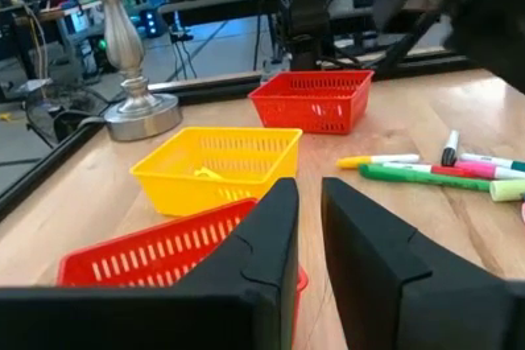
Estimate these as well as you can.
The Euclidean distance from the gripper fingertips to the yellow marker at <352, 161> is 38 cm.
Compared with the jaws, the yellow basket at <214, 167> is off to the left.
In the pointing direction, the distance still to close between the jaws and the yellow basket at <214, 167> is 37 cm.
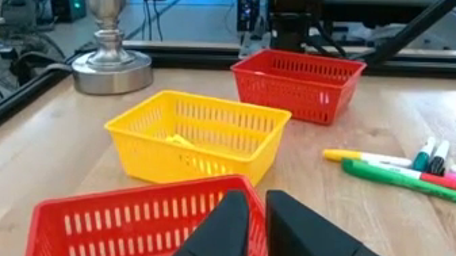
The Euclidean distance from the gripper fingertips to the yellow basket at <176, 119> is 40 cm.
